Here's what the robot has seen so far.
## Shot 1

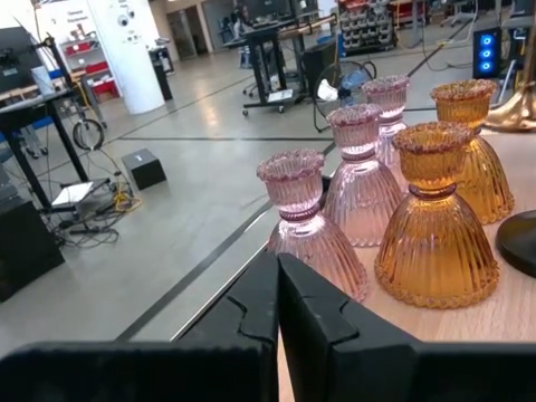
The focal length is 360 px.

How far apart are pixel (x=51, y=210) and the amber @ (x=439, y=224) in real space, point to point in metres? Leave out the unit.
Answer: 3.06
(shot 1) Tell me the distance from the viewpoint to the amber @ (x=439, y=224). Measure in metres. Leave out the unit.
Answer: 0.21
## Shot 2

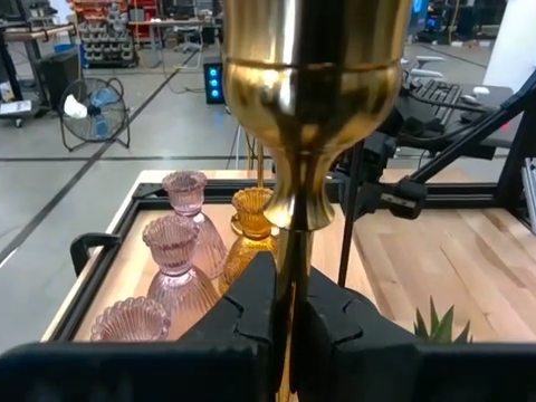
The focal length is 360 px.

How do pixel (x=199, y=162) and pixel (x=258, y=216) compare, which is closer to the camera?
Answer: pixel (x=258, y=216)
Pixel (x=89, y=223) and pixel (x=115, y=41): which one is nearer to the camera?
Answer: pixel (x=89, y=223)
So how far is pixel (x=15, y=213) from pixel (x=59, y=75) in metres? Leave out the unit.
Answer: 1.59
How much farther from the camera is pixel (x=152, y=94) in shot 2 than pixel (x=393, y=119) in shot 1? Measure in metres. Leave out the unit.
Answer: 3.75
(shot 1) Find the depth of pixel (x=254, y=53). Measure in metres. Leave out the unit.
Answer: 3.65
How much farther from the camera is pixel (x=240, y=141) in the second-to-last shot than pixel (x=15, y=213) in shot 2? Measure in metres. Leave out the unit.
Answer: 1.42
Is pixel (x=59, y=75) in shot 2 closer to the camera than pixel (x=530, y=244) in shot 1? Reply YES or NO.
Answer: NO.
